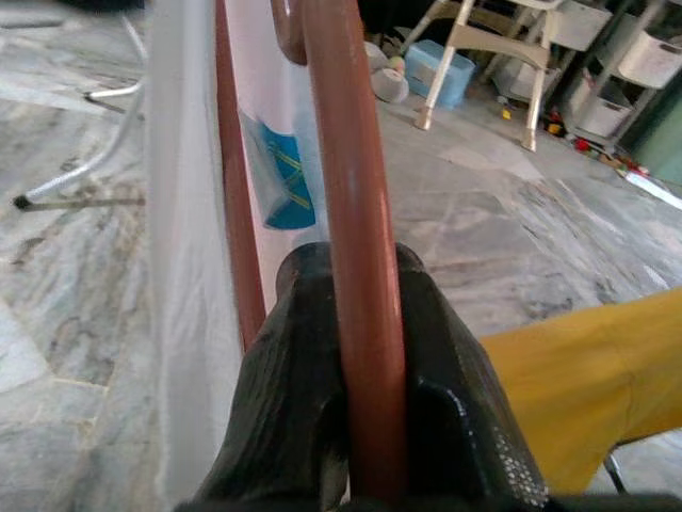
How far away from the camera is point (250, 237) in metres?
0.126

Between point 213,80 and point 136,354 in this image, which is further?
point 136,354

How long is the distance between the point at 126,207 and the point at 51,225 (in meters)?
0.165

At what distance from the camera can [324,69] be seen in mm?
62

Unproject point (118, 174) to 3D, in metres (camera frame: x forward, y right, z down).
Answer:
(1.167, -0.585, -0.209)

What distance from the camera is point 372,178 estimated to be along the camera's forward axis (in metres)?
0.060

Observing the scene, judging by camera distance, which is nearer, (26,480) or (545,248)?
(26,480)

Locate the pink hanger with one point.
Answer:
[353,236]

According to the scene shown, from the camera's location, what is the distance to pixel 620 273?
1430 millimetres

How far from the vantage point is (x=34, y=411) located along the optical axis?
2.506 ft

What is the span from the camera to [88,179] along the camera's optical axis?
1129mm

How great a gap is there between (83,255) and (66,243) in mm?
52

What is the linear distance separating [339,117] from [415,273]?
0.029 m

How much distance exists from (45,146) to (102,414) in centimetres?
77.4

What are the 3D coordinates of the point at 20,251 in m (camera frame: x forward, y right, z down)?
(0.950, -0.688, -0.003)

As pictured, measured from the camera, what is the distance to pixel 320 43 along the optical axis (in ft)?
0.203

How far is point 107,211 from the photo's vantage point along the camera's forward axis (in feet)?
3.533

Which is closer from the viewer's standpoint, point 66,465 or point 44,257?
point 66,465
